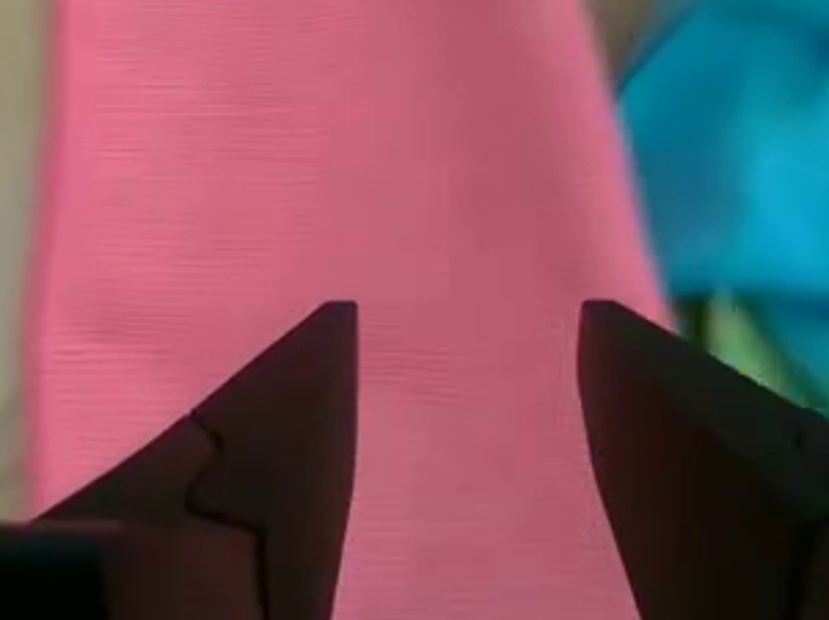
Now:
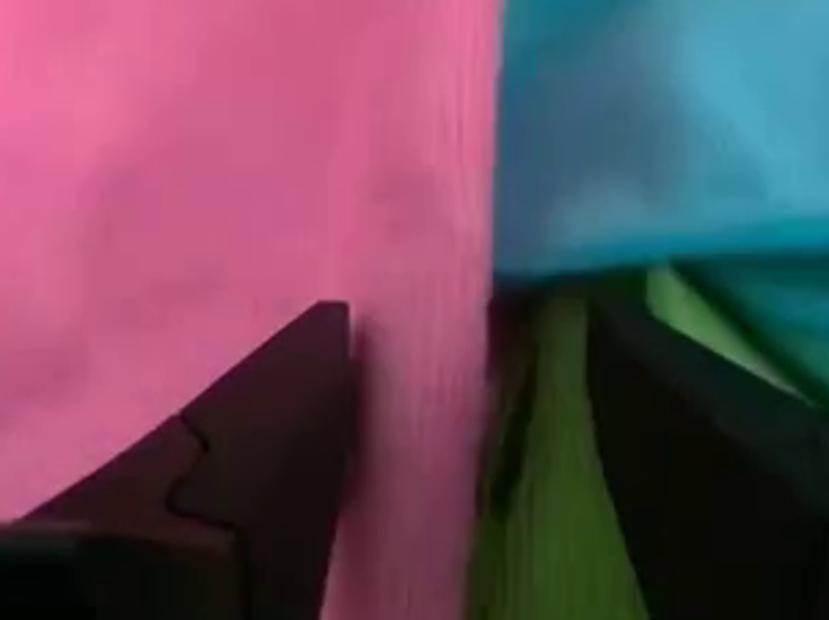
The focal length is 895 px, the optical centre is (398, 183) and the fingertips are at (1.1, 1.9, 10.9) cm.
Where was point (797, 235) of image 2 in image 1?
[792, 288]
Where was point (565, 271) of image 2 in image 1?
[673, 283]
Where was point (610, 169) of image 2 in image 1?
[705, 226]
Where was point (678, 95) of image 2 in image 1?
[747, 183]
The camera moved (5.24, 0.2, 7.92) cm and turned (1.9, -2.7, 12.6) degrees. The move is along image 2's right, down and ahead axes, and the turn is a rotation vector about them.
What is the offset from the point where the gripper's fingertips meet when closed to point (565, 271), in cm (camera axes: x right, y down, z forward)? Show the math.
Match in image 1: (673, 283)
Lens distortion: small
Corrected for the turn = (673, 283) rotated by (-1.9, 2.7, -12.6) degrees = (739, 246)
Shift in x = 739 − 565 = 174 px
Pixels from centre = 739 − 398 = 341 px
Depth = (focal length × move right − pixels from centre × move ahead) / shift = (895 × 5.24 − 341 × 7.92) / 174 = (4689.8 − 2700.72) / 174 = 1989.08 / 174 = 11.4 cm
Right of the camera = (x − centre x) × depth / focal length = (565 − 398) × 11.4 / 895 = 2.1 cm
Down from the camera = (y − centre y) × depth / focal length = (271 − 183) × 11.4 / 895 = 1.1 cm
Offset = (right, down, depth) − fingertips = (2.1, 1.1, 11.4) − (1.1, 1.9, 10.9) = (1.0, -0.8, 0.5) cm
Between the fingers? maybe
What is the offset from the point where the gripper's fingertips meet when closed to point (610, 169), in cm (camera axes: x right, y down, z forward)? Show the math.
Match in image 1: (705, 226)
Lens distortion: small
Corrected for the turn = (705, 226) rotated by (-1.9, 2.7, -12.6) degrees = (758, 183)
Shift in x = 758 − 610 = 148 px
Pixels from centre = 758 − 398 = 360 px
Depth = (focal length × move right − pixels from centre × move ahead) / shift = (895 × 5.24 − 360 × 7.92) / 148 = (4689.8 − 2851.2) / 148 = 1838.6 / 148 = 12.4 cm
Right of the camera = (x − centre x) × depth / focal length = (610 − 398) × 12.4 / 895 = 2.9 cm
Down from the camera = (y − centre y) × depth / focal length = (169 − 183) × 12.4 / 895 = -0.2 cm
Offset = (right, down, depth) − fingertips = (2.9, -0.2, 12.4) − (1.1, 1.9, 10.9) = (1.8, -2.1, 1.5) cm
Between the fingers? no
